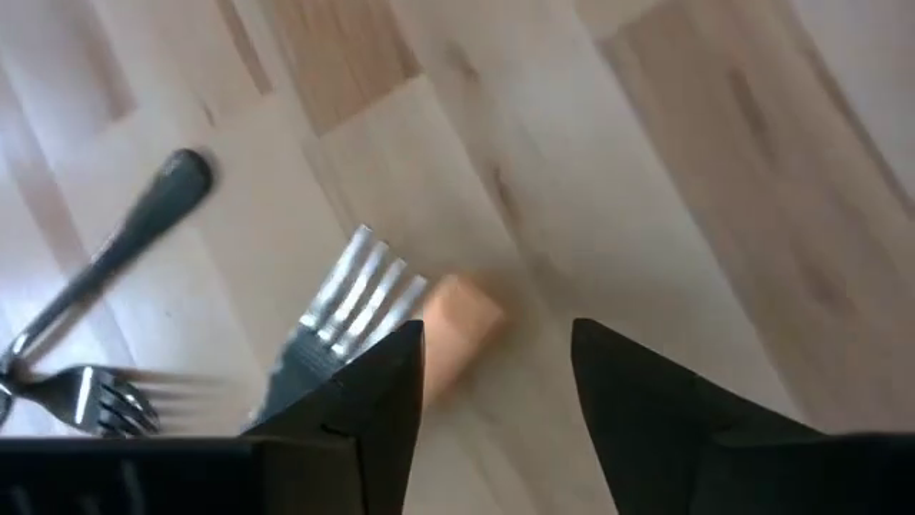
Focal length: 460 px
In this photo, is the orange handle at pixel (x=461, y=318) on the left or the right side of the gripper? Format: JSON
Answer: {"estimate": "left"}
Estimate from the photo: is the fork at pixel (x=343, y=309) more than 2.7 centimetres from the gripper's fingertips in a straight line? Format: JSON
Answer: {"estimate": true}
